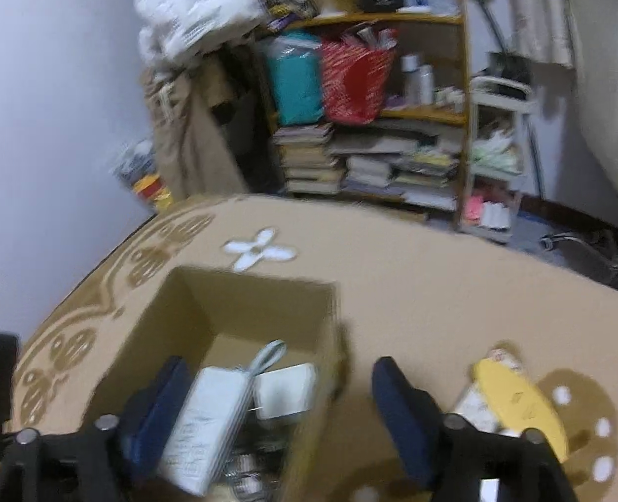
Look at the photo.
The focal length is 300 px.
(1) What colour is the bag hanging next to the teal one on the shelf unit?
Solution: Red with white
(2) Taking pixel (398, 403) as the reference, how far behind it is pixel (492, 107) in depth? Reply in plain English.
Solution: Looks like 742 mm.
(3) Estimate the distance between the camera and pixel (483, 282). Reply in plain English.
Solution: 327 mm from the camera.
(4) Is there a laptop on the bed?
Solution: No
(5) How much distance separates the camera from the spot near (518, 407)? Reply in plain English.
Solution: The spot near (518, 407) sits about 194 mm away.
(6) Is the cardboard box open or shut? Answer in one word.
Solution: Open
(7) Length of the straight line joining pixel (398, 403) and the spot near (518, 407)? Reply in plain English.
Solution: Around 210 mm, point to point.
